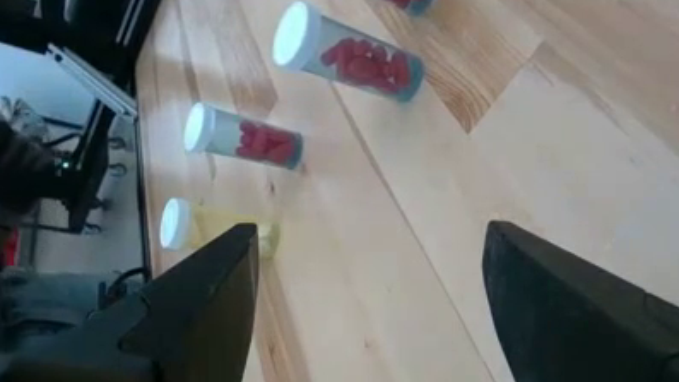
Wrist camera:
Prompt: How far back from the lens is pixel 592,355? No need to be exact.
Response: 72 mm

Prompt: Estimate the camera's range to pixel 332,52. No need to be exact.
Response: 206 mm

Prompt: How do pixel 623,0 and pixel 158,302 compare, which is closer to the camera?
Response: pixel 158,302

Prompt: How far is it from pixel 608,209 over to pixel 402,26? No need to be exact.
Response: 132 mm

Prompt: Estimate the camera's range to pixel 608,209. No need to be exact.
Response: 158 mm

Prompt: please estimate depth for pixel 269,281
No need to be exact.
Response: 316 mm

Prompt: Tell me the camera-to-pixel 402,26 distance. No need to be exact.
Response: 252 mm

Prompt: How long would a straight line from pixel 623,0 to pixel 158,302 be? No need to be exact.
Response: 159 mm

